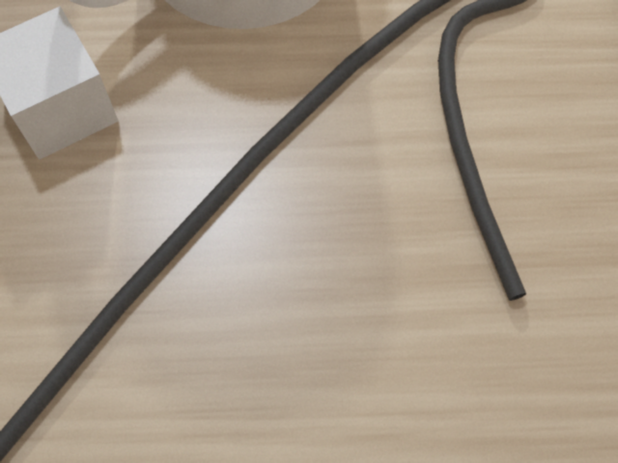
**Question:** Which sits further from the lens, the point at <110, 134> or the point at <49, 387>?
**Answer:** the point at <110, 134>

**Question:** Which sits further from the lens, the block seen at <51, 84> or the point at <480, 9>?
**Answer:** the point at <480, 9>

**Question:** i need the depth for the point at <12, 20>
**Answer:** 30.5 centimetres

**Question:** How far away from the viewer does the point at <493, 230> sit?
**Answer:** 26.9 centimetres

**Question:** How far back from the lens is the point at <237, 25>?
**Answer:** 30.3 centimetres

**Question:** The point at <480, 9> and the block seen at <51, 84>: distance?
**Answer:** 15.0 centimetres

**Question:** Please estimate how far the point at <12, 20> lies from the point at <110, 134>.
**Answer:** 6.1 centimetres

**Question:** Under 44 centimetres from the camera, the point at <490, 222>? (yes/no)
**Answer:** yes

